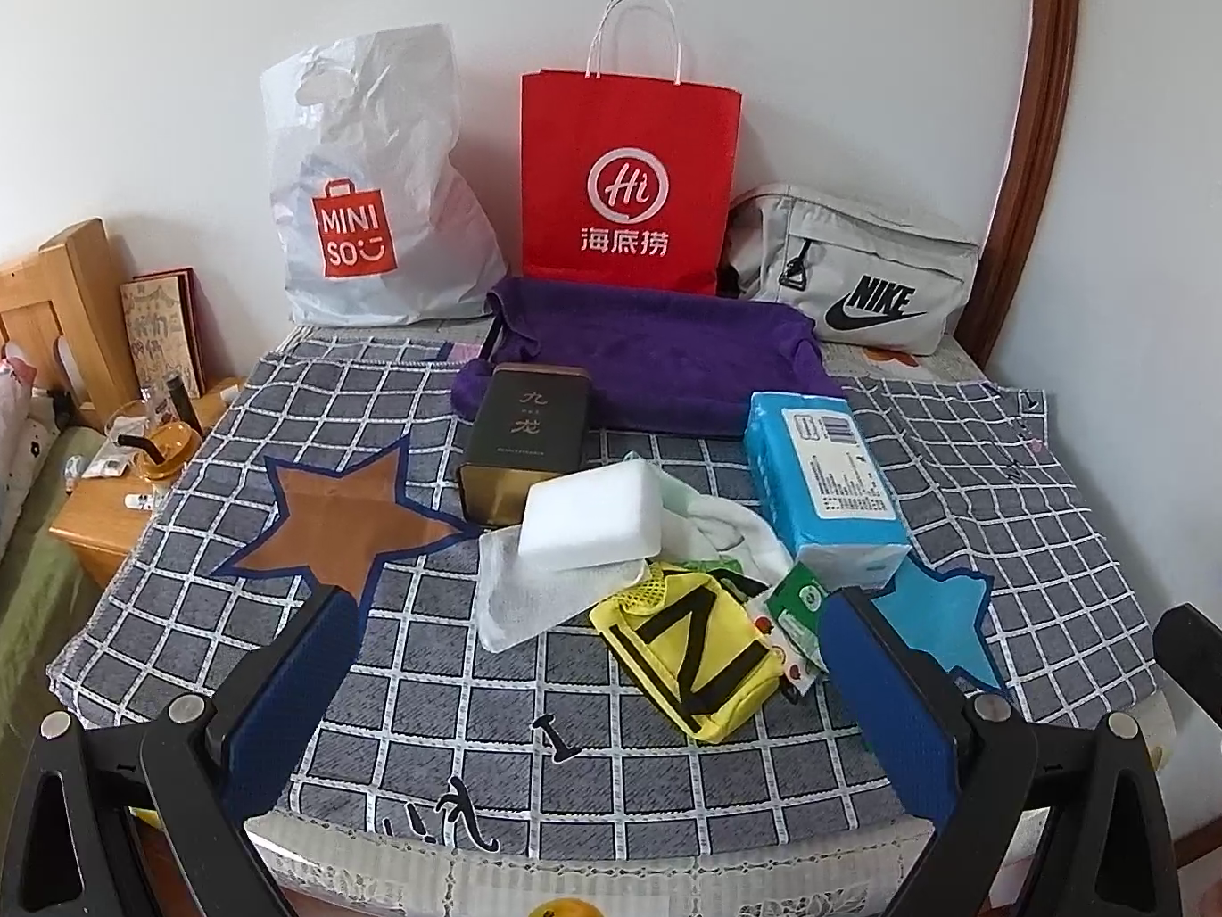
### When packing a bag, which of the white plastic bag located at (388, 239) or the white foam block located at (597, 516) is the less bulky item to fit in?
the white foam block

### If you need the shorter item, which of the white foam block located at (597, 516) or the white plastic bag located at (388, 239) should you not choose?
the white plastic bag

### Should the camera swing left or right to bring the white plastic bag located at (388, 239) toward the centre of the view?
left

